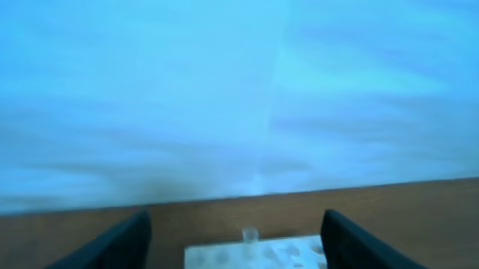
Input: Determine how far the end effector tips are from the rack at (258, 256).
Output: 22.3 cm
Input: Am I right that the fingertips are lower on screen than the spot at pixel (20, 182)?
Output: yes
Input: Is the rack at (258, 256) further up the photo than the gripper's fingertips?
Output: no
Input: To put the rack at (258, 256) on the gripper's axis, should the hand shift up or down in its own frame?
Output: down
